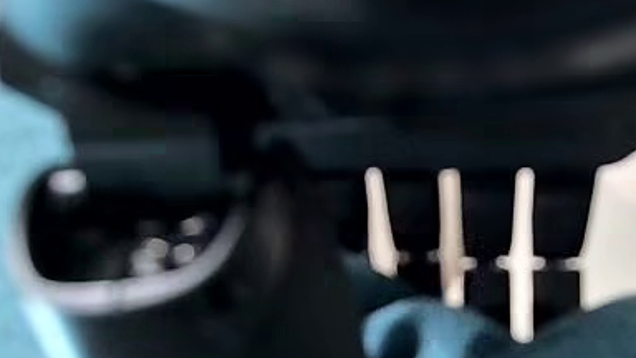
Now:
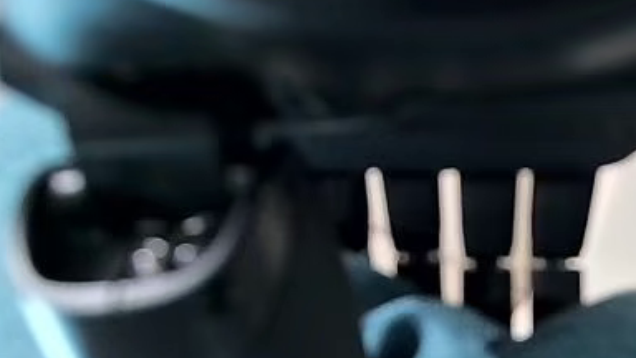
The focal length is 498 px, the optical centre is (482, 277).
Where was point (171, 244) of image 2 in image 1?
on the gripper
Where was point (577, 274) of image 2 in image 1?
on the gripper
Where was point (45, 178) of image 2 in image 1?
on the gripper
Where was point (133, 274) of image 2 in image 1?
on the gripper
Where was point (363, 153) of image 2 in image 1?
on the gripper
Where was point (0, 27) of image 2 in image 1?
on the gripper
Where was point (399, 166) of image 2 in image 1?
on the gripper
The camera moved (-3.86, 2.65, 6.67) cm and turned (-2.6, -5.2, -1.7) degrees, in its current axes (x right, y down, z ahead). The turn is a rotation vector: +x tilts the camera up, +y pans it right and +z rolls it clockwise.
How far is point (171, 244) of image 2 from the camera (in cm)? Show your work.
Same point in image 1: it moves with the camera, so can't triangulate
Depth by eye: about 5.6 cm
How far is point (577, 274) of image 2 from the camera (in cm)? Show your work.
Same point in image 1: it moves with the camera, so can't triangulate
Depth by eye: about 11.9 cm
